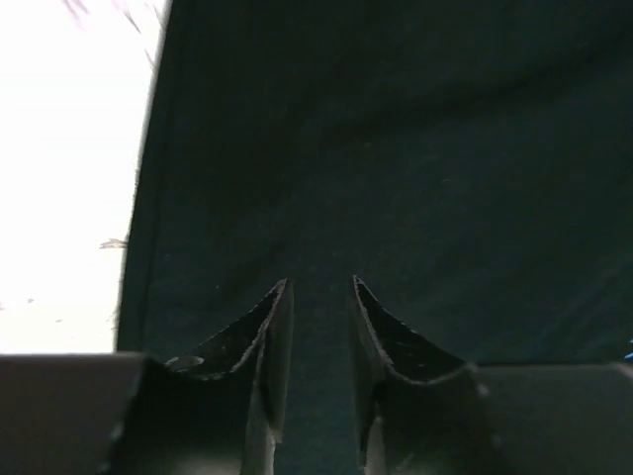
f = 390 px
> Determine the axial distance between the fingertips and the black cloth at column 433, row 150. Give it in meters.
0.086 m
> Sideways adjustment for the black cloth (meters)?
right: 0.061 m
